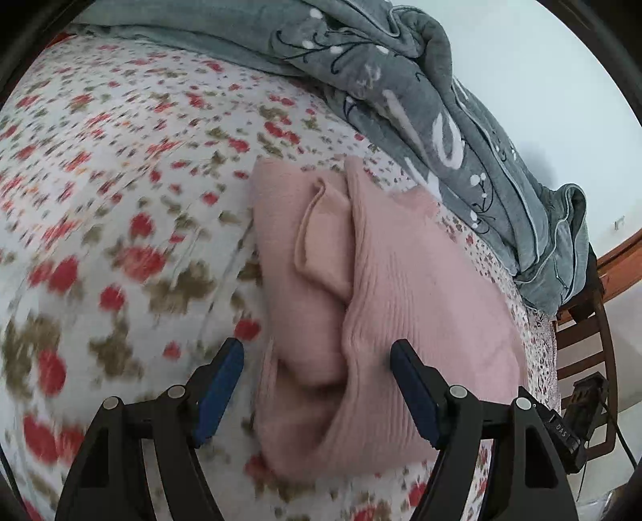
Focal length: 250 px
Has the surface at (385, 235) got more than 100 millimeters of space between it and the camera? Answer yes or no.
yes

Identify the one closer to the camera: the surface at (192, 363) or the surface at (182, 150).
the surface at (192, 363)

Tell me how far into the scene the surface at (248, 303) sits, measured from the camera. Measure in mm.
approx. 121 millimeters

